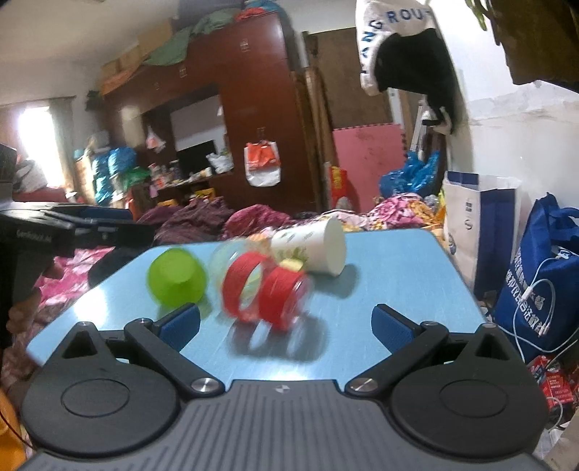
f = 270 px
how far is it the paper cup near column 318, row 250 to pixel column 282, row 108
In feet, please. 7.6ft.
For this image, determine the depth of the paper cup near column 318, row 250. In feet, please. 1.0ft.
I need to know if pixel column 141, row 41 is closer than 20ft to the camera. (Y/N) Y.
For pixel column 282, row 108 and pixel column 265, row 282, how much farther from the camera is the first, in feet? 6.7ft.
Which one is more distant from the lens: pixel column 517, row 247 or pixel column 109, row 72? Pixel column 109, row 72.
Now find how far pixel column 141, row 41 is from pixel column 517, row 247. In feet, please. 13.1ft.
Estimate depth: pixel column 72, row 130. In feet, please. 9.0ft.
